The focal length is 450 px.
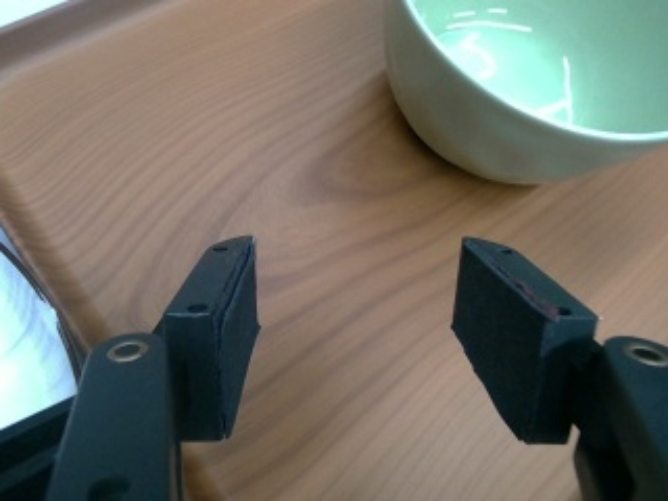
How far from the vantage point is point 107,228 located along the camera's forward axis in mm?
157

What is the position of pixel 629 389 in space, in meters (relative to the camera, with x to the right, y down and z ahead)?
(0.039, 0.019, 0.062)

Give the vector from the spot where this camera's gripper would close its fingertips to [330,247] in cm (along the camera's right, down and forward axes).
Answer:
(-0.6, -0.9, 5.6)

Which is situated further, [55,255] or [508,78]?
[508,78]

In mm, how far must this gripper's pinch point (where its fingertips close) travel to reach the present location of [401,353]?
59

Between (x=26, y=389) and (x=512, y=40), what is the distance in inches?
9.18

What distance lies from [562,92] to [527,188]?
4.7 cm

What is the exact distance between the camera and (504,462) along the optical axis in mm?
155

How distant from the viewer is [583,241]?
0.629 ft

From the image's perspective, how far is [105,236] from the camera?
0.156 m

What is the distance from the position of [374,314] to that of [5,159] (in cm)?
14.6

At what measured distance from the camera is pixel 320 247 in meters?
0.169

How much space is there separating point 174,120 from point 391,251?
10.0 centimetres

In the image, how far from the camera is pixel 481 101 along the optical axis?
13.1 centimetres

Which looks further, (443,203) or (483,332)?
(443,203)

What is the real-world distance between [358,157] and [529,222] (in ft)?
0.248

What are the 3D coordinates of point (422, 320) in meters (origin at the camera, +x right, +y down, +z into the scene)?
(0.032, 0.025, 0.167)

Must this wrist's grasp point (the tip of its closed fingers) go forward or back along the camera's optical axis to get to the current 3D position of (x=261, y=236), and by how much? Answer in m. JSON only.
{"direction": "forward", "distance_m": 0.053}

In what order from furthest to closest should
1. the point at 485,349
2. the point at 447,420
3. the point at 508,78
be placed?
the point at 508,78 → the point at 447,420 → the point at 485,349

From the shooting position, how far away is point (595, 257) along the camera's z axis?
19.0 cm

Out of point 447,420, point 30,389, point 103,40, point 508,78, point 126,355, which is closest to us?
point 126,355

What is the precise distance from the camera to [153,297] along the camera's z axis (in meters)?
0.152

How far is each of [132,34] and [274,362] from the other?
149 millimetres

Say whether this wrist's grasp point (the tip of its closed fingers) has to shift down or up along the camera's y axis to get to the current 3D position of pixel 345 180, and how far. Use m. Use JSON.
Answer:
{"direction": "up", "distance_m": 0.035}

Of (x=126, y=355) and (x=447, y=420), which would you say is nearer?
(x=126, y=355)

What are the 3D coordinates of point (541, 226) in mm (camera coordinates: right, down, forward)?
(85, -10, 190)

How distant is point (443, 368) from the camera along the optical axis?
0.532 ft
